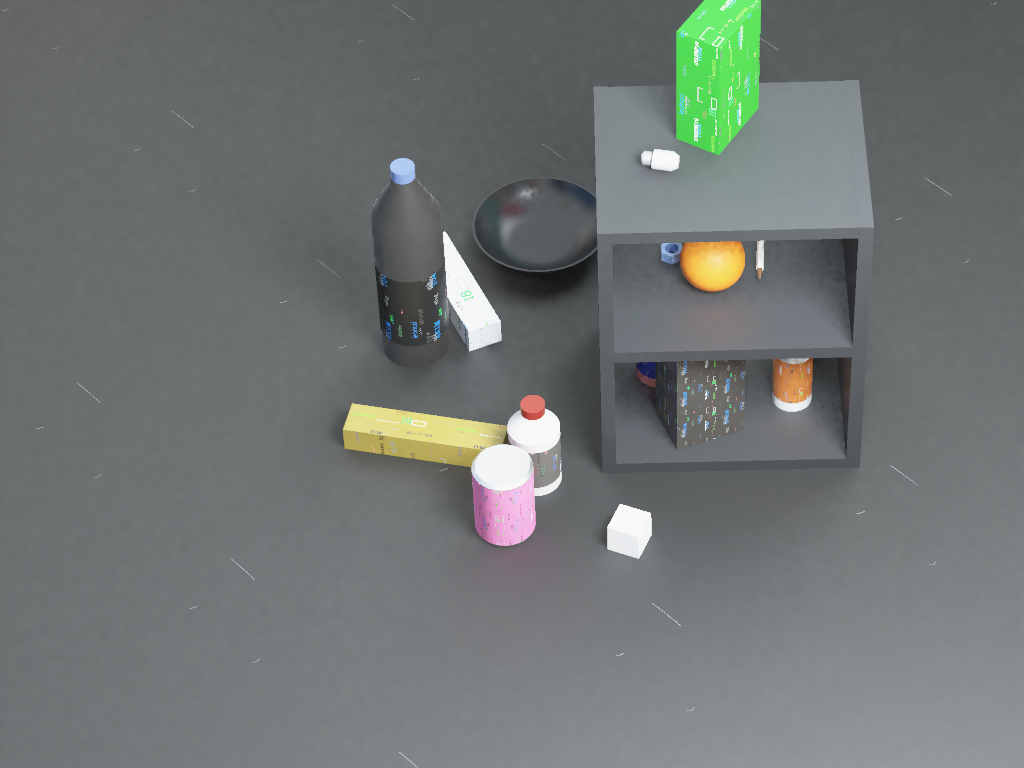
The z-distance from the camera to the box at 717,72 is 3.88 m.
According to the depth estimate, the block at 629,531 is 4.07 m from the camera.
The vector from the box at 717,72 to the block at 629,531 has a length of 0.58 m.
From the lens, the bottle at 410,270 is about 4.20 m away.
